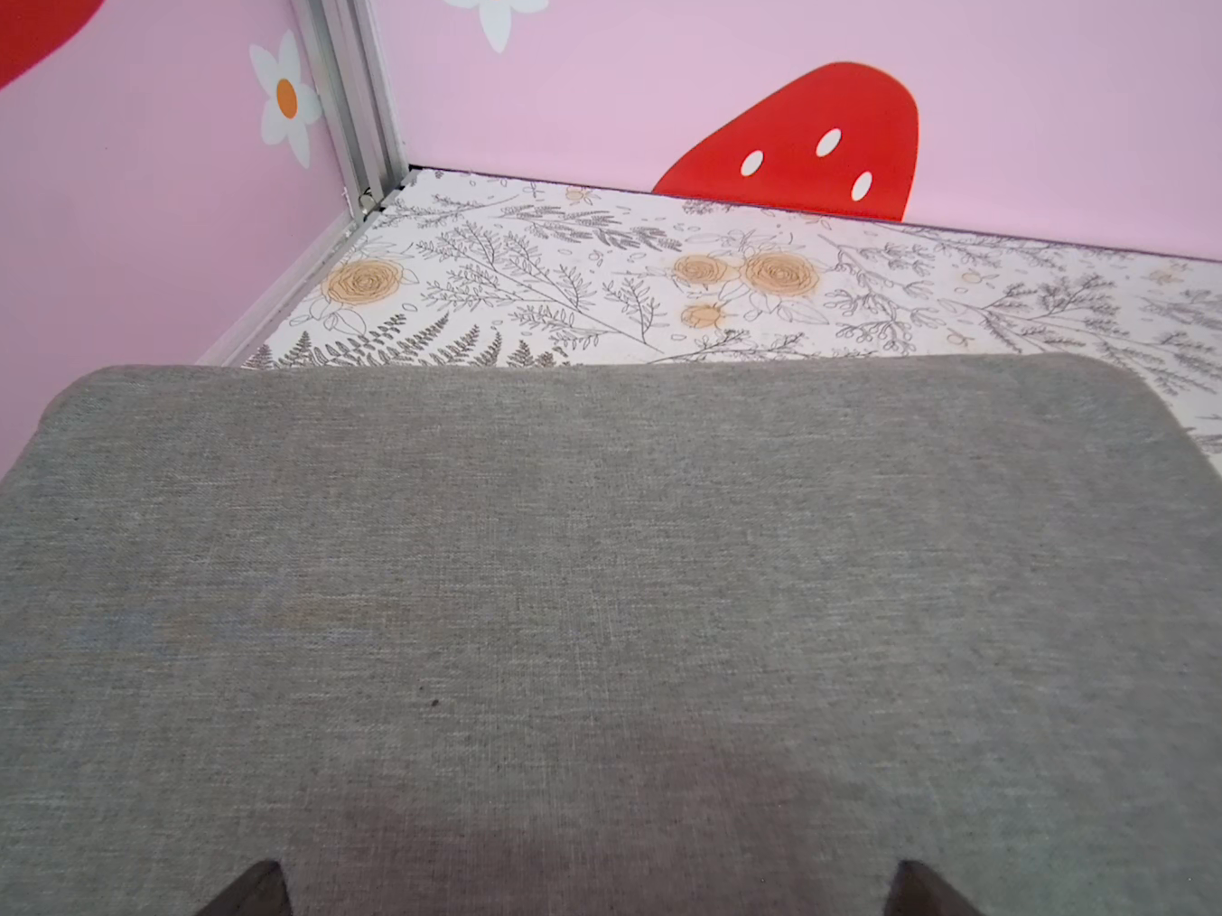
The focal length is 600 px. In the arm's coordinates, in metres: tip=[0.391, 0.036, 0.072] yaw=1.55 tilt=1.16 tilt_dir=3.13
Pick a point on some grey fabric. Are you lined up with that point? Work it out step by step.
Grey fabric: at (594, 657)
Going straight down, the gripper lands at: (599, 914)
Error right in the picture ≈ -0.001 m
Error up in the picture ≈ 0.050 m
Picture right, in the arm's axes = (cos(yaw), sin(yaw)) = (cos(1.55), sin(1.55)) = (0.021, 1.000)
Picture up, in the arm's axes = (-sin(yaw), cos(yaw)) = (-1.000, 0.021)
Move = error right × picture right + error up × picture up = -0.001 × (0.021, 1.000) + 0.050 × (-1.000, 0.021) = (-0.050, 0.000) m
New position = tip + move = (0.391, 0.036) + (-0.050, 0.000) = (0.341, 0.036) m
Length of the move = √((-0.050)² + 0.000²) = 0.050 m
Lined up (within 0.02 m)? 0.050 ≥ 0.02, so no
